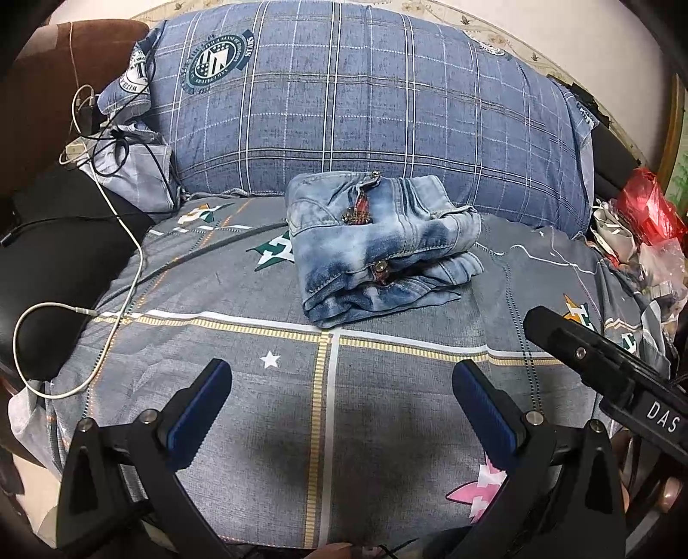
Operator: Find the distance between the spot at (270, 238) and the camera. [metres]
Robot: Around 0.353 meters
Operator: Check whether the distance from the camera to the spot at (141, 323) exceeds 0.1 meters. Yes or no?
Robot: Yes
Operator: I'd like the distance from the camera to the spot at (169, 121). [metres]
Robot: Around 0.382 meters
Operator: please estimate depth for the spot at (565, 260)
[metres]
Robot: Around 0.423 meters
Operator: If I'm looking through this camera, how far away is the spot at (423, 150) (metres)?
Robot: Around 0.462 meters
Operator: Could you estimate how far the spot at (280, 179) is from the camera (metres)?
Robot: Around 0.476 meters
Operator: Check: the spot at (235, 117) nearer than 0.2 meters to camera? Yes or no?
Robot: No
